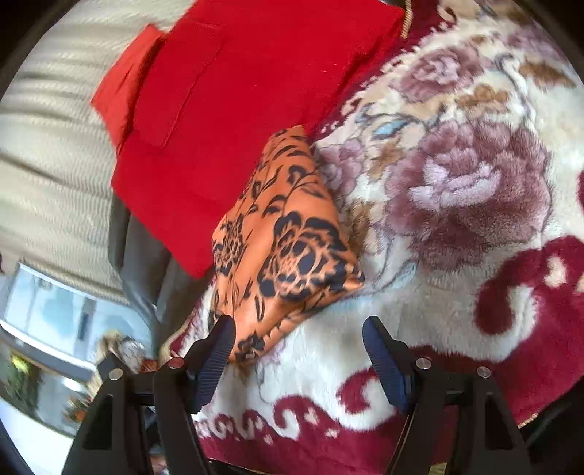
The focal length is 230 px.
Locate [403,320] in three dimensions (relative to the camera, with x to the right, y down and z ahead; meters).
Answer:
(0.071, 0.044, 0.129)

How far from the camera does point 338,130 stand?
0.283 metres

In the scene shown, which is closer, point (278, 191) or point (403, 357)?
point (403, 357)

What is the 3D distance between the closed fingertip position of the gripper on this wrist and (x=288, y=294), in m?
0.028

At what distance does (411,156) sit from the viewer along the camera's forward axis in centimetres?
16.3

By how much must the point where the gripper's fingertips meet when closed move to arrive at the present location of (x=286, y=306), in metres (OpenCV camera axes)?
(-0.006, 0.003, 0.034)

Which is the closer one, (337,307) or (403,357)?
(403,357)

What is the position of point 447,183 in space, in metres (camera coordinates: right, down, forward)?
(0.109, -0.048, 0.127)

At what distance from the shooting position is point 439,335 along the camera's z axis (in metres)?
0.104

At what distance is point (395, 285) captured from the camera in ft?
0.475

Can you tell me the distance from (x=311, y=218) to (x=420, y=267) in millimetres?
83

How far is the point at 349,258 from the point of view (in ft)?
0.471

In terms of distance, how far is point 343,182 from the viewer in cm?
23.4

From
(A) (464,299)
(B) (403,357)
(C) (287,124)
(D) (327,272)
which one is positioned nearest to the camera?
(B) (403,357)

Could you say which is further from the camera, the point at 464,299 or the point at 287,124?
the point at 287,124

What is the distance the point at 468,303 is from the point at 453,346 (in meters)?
0.025

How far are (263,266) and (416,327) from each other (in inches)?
4.88

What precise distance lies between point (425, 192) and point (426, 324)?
9.5cm

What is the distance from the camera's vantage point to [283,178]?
19.8cm

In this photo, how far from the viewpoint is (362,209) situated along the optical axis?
197 millimetres

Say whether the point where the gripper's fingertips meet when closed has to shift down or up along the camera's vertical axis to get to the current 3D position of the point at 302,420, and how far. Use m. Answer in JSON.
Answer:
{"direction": "down", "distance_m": 0.117}

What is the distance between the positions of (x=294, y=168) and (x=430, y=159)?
0.120 meters

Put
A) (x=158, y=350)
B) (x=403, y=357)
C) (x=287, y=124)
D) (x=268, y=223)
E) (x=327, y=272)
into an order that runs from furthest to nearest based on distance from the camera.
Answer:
(x=158, y=350) → (x=287, y=124) → (x=268, y=223) → (x=327, y=272) → (x=403, y=357)

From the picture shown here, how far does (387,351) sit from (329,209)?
113mm

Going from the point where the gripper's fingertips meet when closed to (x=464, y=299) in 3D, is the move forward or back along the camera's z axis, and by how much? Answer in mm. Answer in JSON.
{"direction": "back", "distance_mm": 31}

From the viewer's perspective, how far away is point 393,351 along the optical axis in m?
0.079

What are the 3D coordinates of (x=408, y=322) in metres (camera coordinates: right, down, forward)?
(0.074, 0.045, 0.125)
